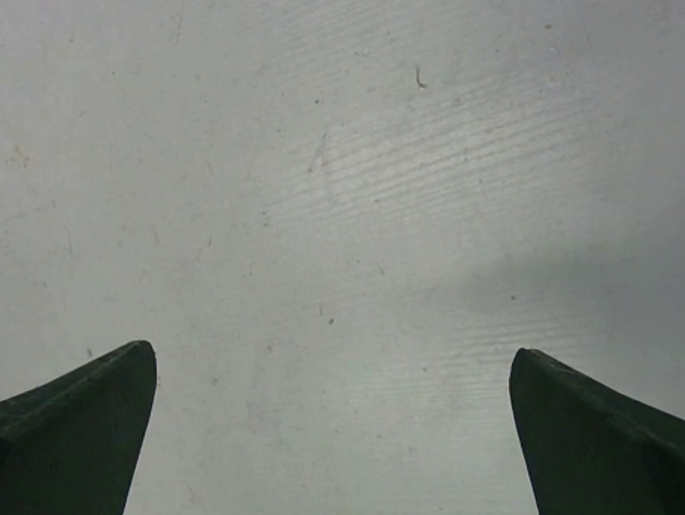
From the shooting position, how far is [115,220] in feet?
1.10

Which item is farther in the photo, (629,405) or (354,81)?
(354,81)

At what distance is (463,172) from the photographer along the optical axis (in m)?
0.25

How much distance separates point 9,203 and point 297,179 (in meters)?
0.21

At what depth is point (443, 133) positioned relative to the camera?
0.25 meters

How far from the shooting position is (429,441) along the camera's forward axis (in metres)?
0.28

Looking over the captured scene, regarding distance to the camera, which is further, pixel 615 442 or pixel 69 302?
pixel 69 302

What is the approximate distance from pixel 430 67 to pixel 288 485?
0.732ft

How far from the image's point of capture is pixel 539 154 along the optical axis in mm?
238

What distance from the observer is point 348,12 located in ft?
0.86

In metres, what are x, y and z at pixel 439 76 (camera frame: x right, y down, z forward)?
(0.041, -0.076, 0.250)

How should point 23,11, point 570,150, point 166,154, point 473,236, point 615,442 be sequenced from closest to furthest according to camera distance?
point 615,442
point 570,150
point 473,236
point 166,154
point 23,11

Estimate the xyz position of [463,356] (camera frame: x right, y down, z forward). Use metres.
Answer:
(0.054, 0.044, 0.263)

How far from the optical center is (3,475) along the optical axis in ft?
0.27

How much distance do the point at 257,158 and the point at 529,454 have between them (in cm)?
20.3

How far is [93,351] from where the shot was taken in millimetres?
359

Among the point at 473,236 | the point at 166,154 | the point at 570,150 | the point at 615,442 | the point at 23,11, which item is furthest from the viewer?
the point at 23,11

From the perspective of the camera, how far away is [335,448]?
0.30m

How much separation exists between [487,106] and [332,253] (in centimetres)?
9.6

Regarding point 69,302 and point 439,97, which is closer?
point 439,97

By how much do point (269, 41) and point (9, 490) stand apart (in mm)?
238

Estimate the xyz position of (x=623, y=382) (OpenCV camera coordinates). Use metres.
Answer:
(0.115, 0.051, 0.236)
